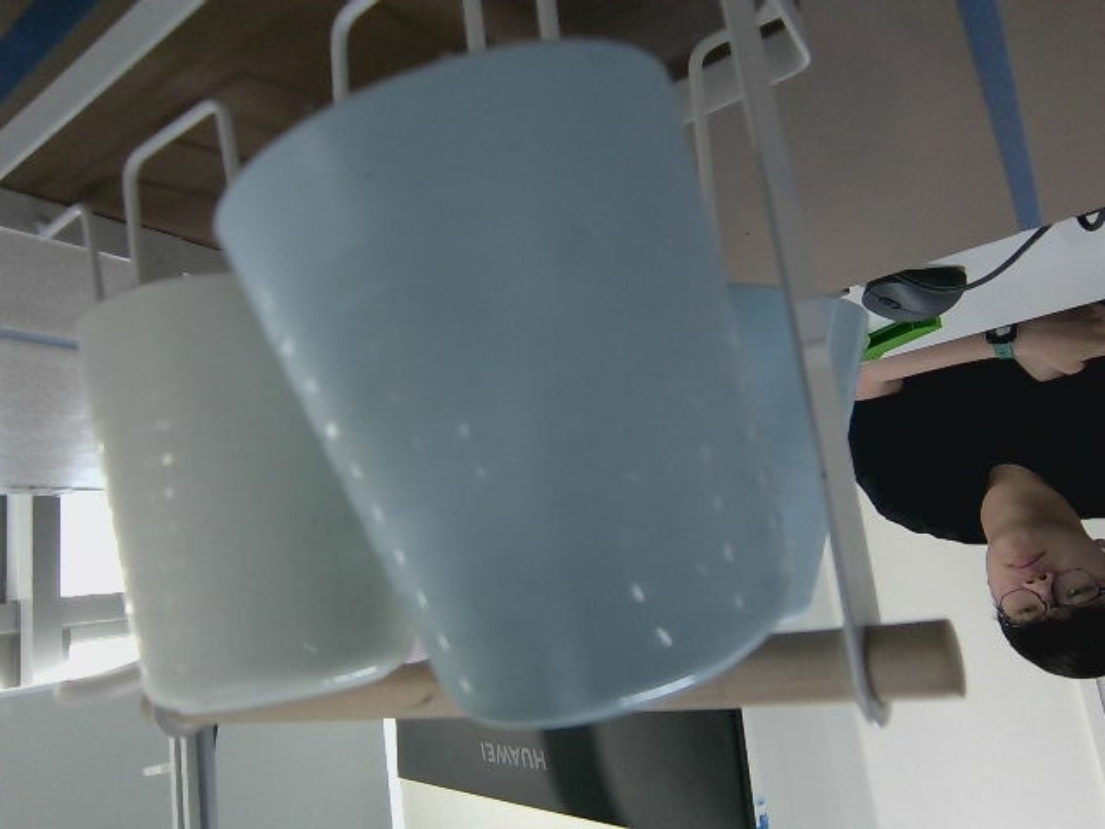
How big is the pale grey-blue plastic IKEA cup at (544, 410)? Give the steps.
Actual size ≈ 9.0 cm
Endpoints: (409, 72), (658, 694)
Size in pixels = √((658 - 409)² + (694 - 72)²) = 670 px
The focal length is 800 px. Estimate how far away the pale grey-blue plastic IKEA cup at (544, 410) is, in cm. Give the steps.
Depth = focal length · actual size / size in pixels = 800 · 9.0 / 670 = 10.7 cm
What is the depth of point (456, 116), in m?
0.10
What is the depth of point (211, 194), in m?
0.28
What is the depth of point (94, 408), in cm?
14.9
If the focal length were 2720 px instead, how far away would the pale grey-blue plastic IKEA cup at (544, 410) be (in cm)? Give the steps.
Depth = focal length · actual size / size in pixels = 2720 · 9.0 / 670 = 36.5 cm
